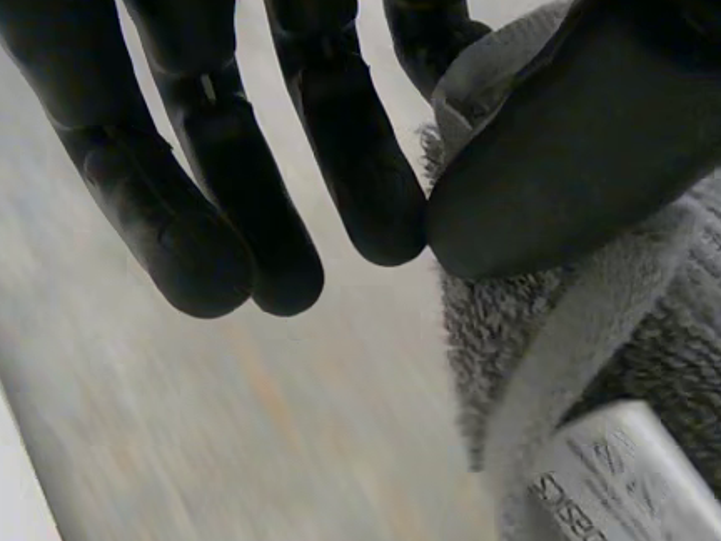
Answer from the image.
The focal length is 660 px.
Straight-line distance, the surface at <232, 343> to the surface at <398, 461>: 19.4 cm.
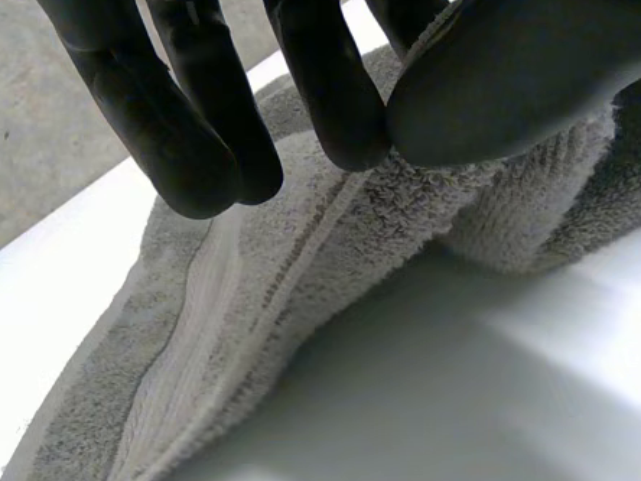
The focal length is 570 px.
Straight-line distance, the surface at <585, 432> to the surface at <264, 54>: 70.0 cm.
